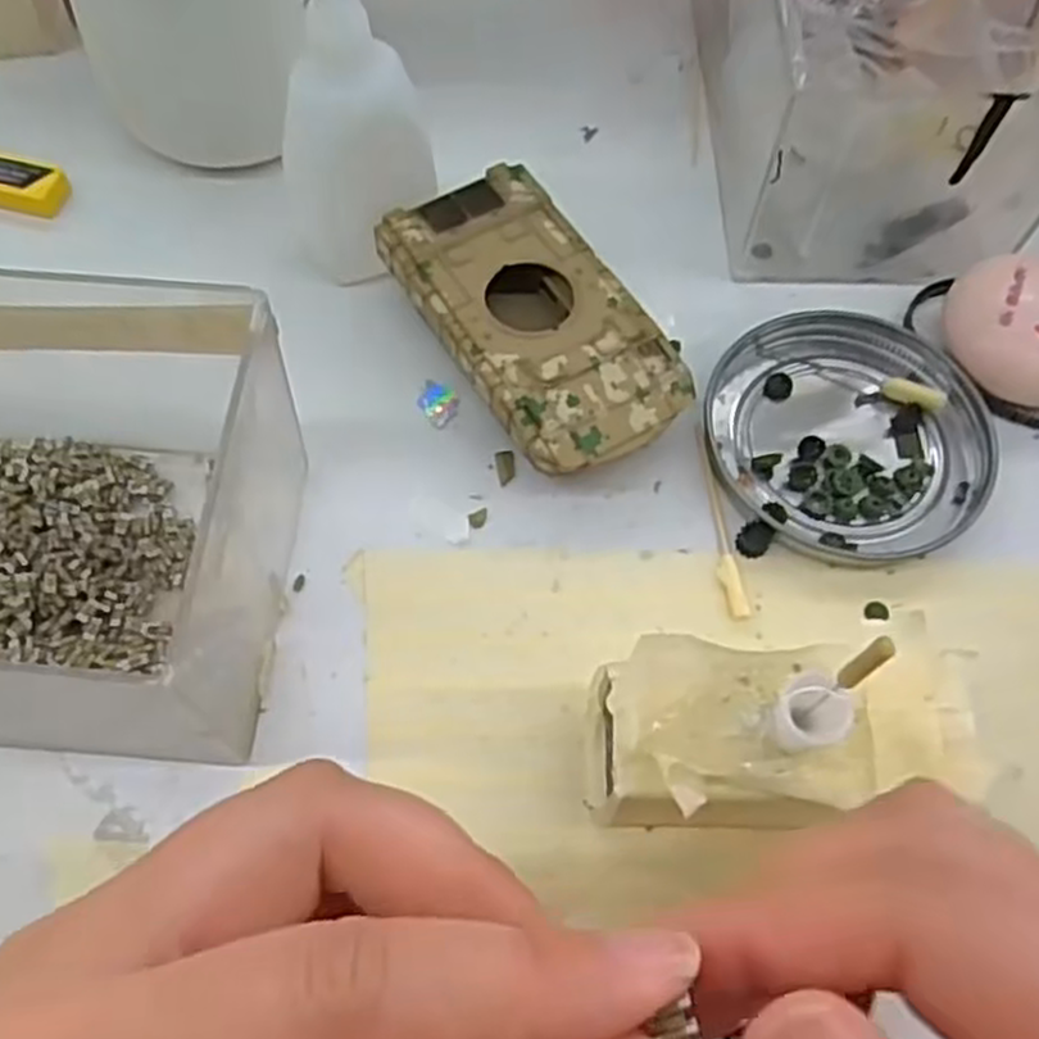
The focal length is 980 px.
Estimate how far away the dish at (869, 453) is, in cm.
27.7
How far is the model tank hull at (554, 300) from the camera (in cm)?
27.9
